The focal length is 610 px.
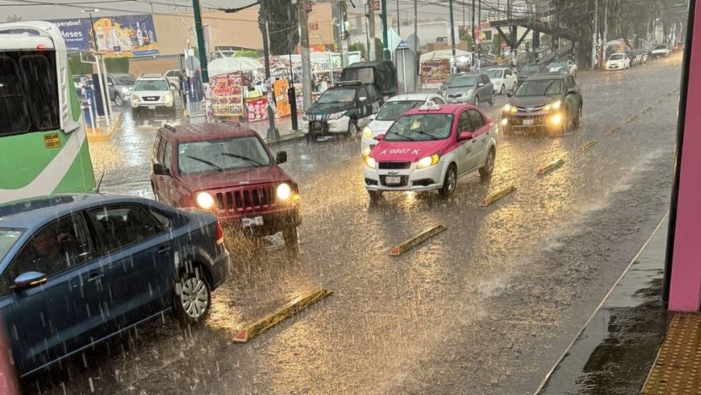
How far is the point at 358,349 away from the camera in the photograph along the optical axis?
5.77 m

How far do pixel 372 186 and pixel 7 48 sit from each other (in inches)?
256

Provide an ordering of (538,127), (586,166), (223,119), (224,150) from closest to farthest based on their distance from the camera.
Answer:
(224,150) → (586,166) → (538,127) → (223,119)

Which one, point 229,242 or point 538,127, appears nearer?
point 229,242

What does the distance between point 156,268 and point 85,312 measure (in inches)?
34.5

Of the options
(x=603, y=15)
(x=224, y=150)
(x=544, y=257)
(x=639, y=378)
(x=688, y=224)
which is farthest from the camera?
(x=603, y=15)

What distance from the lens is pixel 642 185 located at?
11891 millimetres

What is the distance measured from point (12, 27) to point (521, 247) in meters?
8.69

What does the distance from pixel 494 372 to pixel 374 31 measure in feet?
102

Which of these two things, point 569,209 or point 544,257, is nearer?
point 544,257

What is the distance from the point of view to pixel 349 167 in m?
16.0

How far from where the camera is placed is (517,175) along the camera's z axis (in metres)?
13.5

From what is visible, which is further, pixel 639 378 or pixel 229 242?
pixel 229 242

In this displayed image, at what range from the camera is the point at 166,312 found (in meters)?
6.39

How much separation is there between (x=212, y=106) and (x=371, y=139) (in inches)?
603

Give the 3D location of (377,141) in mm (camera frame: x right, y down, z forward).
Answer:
(655, -1350, 14721)

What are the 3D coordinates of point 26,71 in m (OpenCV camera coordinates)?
(-5.15, -2.01, 9.67)

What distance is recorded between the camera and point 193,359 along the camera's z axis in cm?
573

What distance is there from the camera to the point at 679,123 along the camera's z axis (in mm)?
5539

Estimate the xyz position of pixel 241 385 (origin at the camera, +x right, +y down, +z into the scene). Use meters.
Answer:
(-0.92, 1.59, 5.21)

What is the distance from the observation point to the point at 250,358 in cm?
570

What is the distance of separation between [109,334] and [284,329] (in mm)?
1674

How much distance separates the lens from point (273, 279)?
7885 mm
